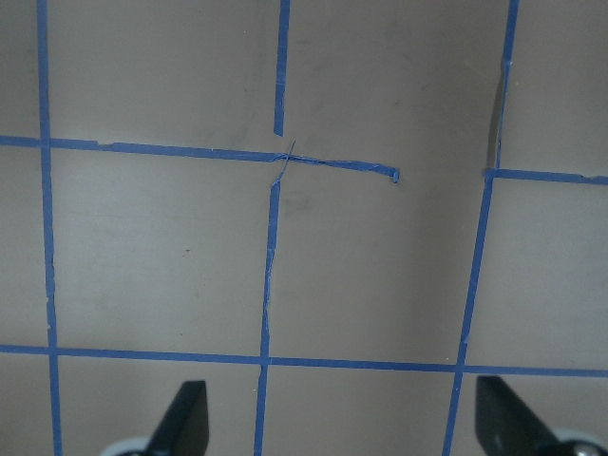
[INFO] the surface at x=253, y=315 depth (from camera): 514 mm.
[INFO] the surface at x=359, y=408 depth (from camera): 545 mm.
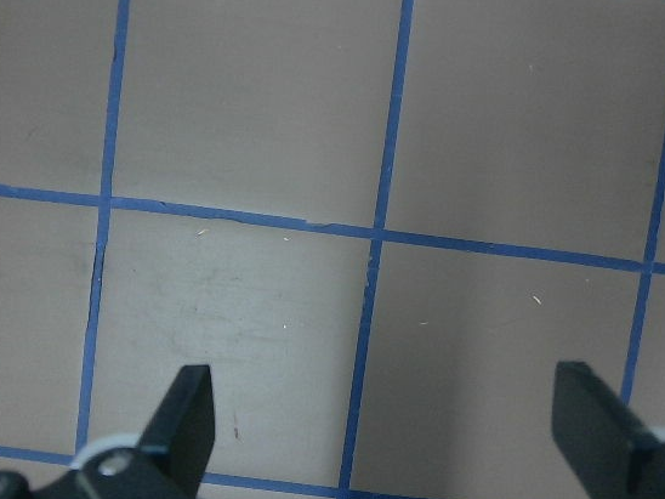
[INFO] the surface at x=529, y=103 depth (from camera): 484 mm.
[INFO] the surface at x=404, y=315 depth (from camera): 502 mm.
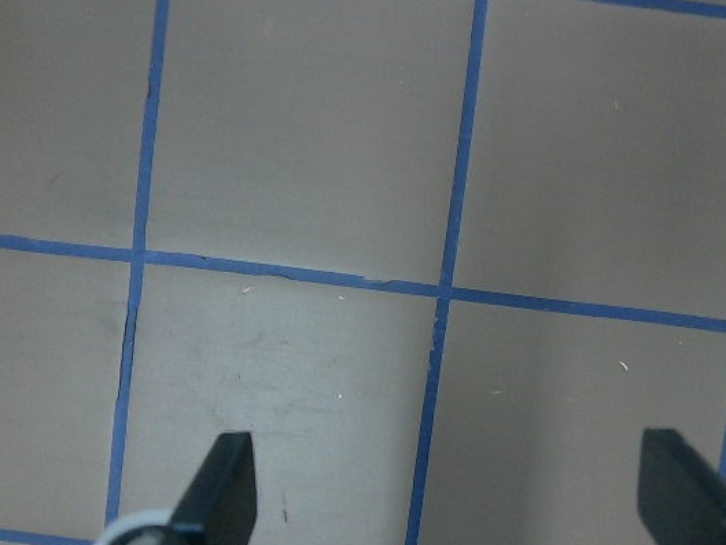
[INFO] the surface at x=154, y=449 depth (from camera): 514 mm.
[INFO] the surface at x=563, y=15 depth (from camera): 483 mm.
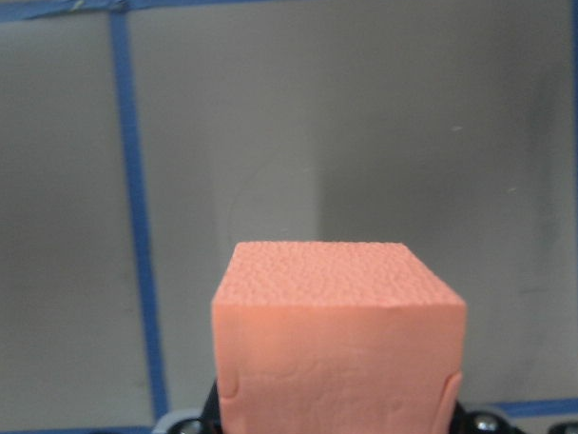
[INFO] the surface at x=190, y=13 depth (from camera): 231 mm.
[INFO] the surface at x=359, y=275 depth (from camera): 130 mm.
